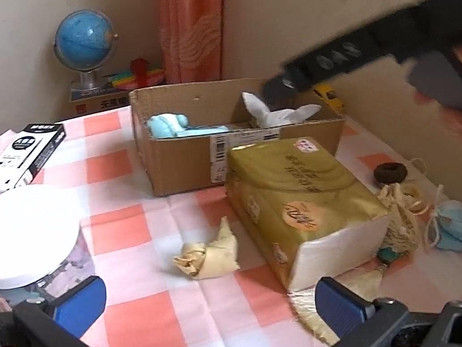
Q: If a tool must reach the white-lidded jar at (x=23, y=244) from the side facing the blue face mask at (x=455, y=228), is that left or right, from the camera's view?
A: right
Q: If a spotlight sweeping sideways lit the white-lidded jar at (x=23, y=244) first and then the blue face mask at (x=455, y=228), which way was it moving, left or right?
A: right
